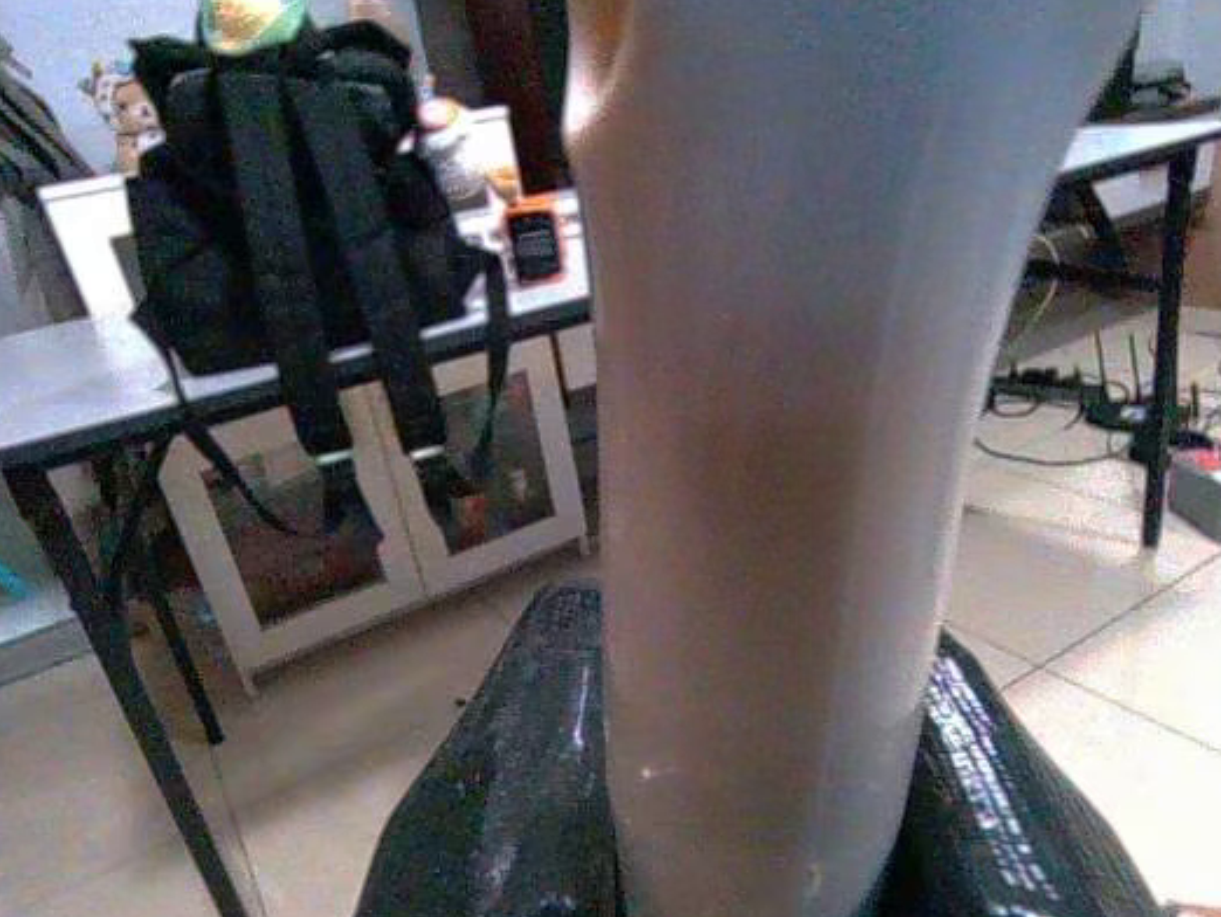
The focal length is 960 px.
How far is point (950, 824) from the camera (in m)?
0.06
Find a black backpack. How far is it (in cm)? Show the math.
Pixel: (298, 242)
Opposite edges: (309, 26), (327, 479)
Size in the image = √((327 - 309)² + (479 - 26)²) = 453 px
True size ≈ 33.7 cm
Depth = focal length × true size / size in the image = 960 × 33.7 / 453 = 71.4 cm
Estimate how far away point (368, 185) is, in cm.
70.6
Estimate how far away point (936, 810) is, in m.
0.06
